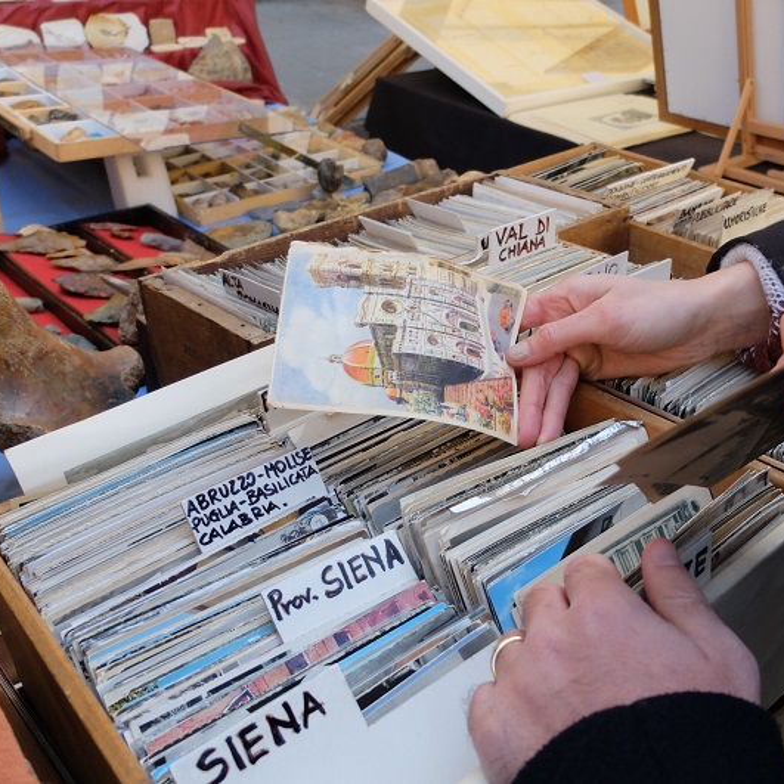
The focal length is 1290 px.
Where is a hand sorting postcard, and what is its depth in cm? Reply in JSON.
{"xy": [396, 337], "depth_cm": 76.2}
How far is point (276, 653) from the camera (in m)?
0.649
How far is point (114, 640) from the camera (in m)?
0.649
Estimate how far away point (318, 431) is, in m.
0.768
